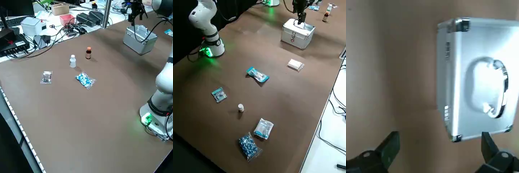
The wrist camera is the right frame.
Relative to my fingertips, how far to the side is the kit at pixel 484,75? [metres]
I'd say 0.074 m right.
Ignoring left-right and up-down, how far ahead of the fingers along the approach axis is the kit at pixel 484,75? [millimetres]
Roughly 118 mm ahead of the tips.
